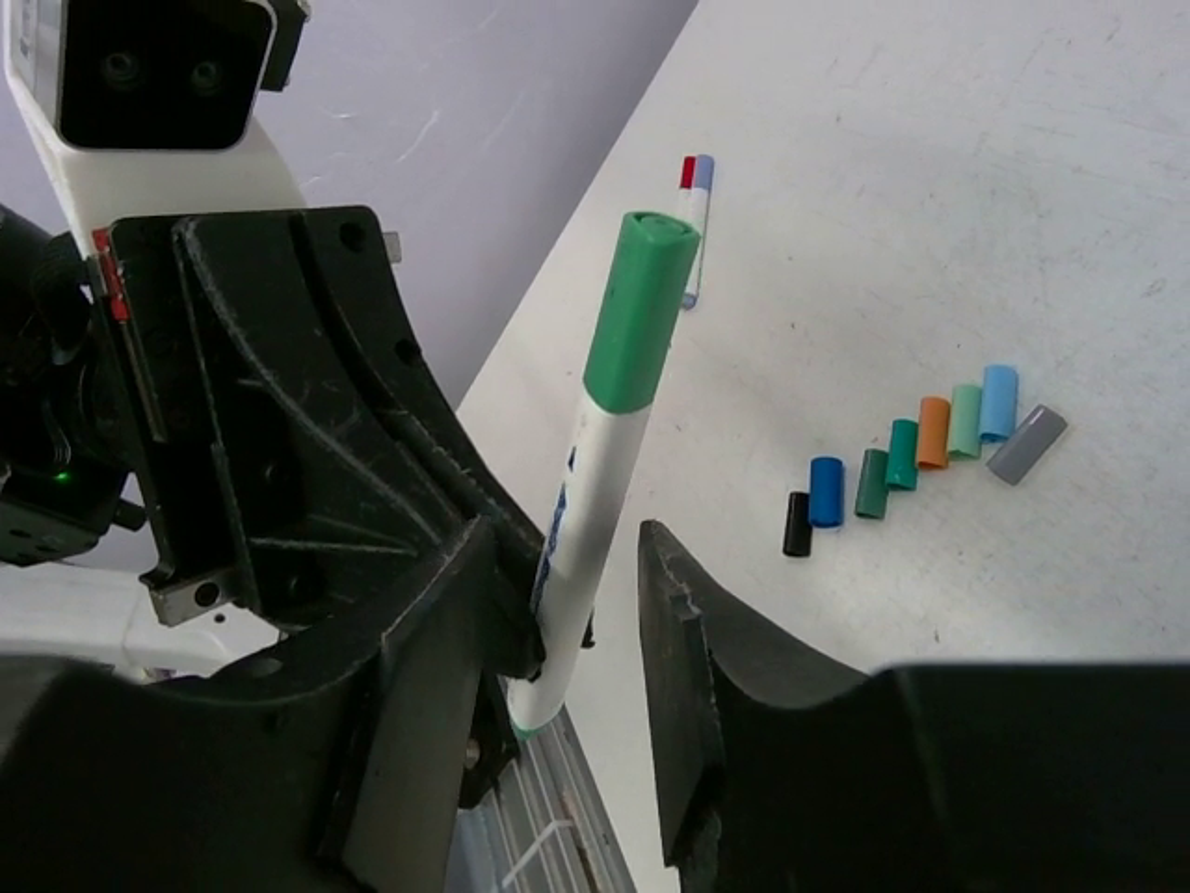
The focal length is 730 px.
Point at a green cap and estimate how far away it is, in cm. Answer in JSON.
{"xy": [655, 250], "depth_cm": 10.5}
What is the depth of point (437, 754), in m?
0.098
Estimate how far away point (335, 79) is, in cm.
60.2
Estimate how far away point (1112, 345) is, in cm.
26.9
